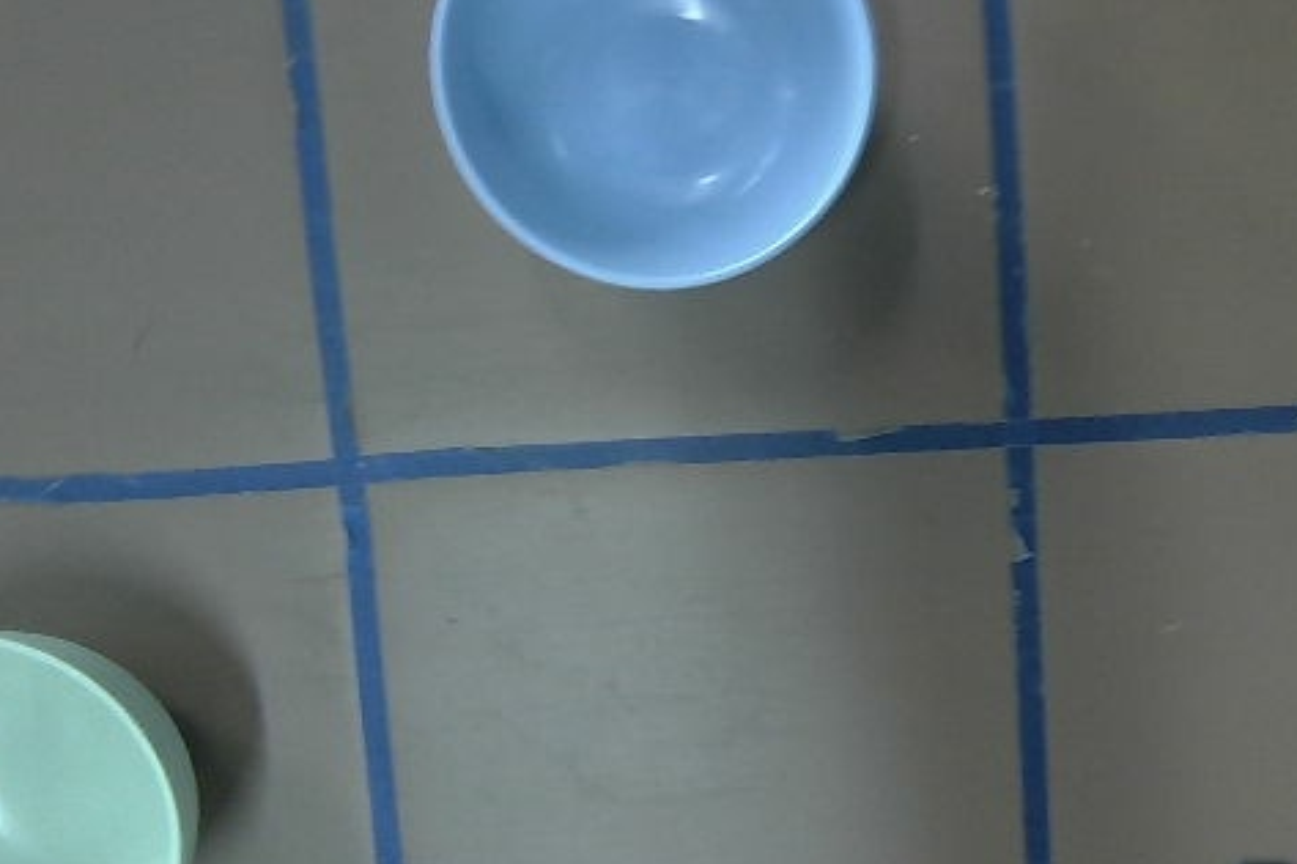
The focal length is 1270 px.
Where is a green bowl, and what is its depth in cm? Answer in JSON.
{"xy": [17, 777], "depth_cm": 46.6}
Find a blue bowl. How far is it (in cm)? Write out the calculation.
Pixel: (651, 45)
Edge pixels: (431, 64), (873, 64)
Size in the image = 873 - 431 = 442 px
Actual size ≈ 13.5 cm
Distance from the camera = focal length * actual size / size in the image = 1270 * 13.5 / 442 = 38.8 cm
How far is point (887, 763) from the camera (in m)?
0.47
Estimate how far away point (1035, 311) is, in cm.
44.9
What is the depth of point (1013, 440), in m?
0.45
